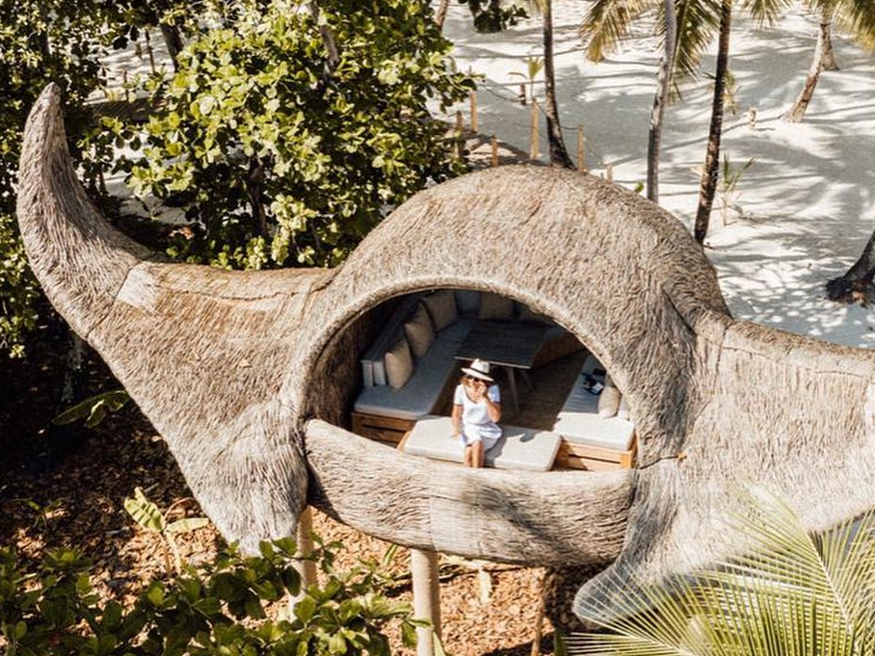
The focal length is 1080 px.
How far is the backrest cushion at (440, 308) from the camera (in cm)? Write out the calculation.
Edge pixels: (435, 291), (449, 325)
True size ≈ 31.2 cm
Size in the image = √((449 − 435)² + (325 − 291)²) = 37 px
Depth = focal length × true size / size in the image = 1080 × 31.2 / 37 = 910.7 cm
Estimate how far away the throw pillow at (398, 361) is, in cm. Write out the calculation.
Edge pixels: (395, 343), (402, 388)
True size ≈ 34.0 cm
Size in the image = √((402 − 395)² + (388 − 343)²) = 46 px
Depth = focal length × true size / size in the image = 1080 × 34.0 / 46 = 798.3 cm
